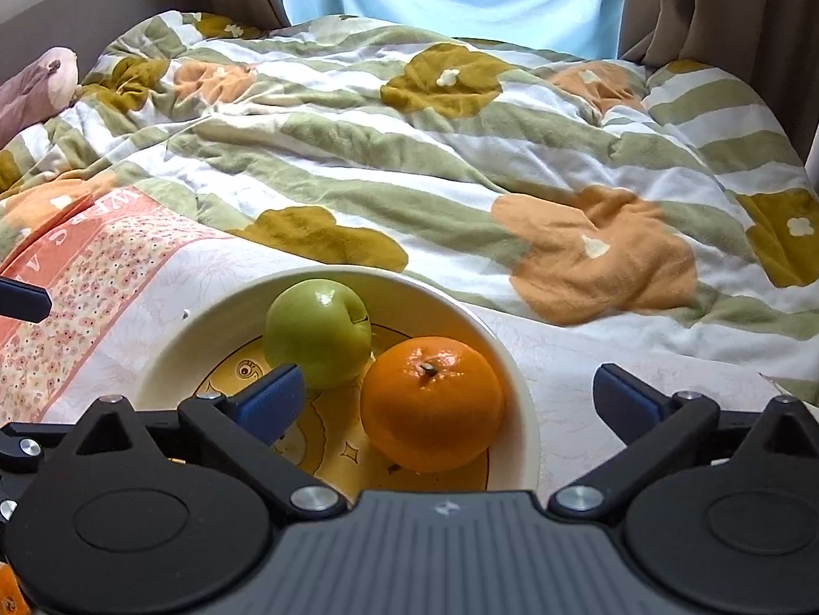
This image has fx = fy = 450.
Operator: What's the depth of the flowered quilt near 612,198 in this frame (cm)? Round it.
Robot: 63
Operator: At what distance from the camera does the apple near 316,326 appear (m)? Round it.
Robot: 0.20
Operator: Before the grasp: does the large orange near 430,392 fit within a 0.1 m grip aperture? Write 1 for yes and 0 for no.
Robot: 1
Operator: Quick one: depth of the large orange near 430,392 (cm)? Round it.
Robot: 17
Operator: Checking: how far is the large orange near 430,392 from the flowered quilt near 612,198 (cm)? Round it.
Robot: 54
